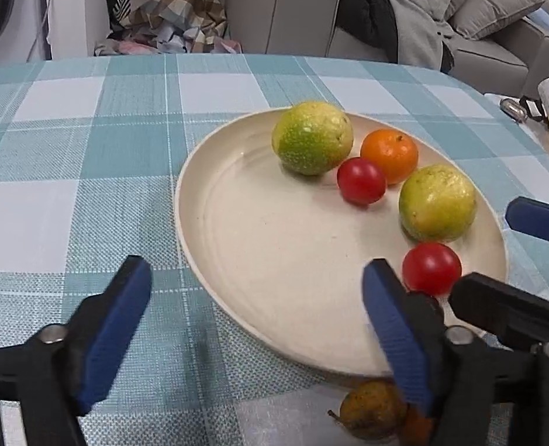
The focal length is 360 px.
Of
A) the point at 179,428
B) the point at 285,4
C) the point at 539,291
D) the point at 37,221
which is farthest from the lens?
the point at 285,4

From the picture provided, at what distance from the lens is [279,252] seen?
0.627 ft

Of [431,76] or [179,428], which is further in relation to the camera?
[431,76]

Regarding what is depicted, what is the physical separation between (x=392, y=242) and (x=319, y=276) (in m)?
0.06

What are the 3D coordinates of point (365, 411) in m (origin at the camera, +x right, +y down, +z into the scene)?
(0.035, 0.074, 0.122)

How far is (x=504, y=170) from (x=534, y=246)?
9.9cm

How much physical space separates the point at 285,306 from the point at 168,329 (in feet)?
0.18

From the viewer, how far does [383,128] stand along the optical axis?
238 mm

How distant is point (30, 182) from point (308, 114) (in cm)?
18.4

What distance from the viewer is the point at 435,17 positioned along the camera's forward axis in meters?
1.00

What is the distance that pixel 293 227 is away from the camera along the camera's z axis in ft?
0.67

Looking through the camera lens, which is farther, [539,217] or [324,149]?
[324,149]

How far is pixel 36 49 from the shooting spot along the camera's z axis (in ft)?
2.68

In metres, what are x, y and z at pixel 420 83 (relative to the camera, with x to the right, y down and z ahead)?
(0.189, -0.172, 0.407)

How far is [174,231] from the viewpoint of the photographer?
7.61 inches

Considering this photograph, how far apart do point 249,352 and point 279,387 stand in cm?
2.1

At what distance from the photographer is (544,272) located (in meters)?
0.21

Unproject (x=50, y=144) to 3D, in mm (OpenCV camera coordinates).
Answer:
(-163, -52, 221)

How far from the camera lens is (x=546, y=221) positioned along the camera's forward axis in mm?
151

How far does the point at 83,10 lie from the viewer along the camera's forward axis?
0.82 m

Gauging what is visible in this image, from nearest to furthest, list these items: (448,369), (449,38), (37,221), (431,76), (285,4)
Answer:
(448,369), (37,221), (431,76), (285,4), (449,38)

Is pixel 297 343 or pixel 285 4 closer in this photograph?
pixel 297 343

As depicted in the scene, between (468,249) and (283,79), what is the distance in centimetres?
24.5
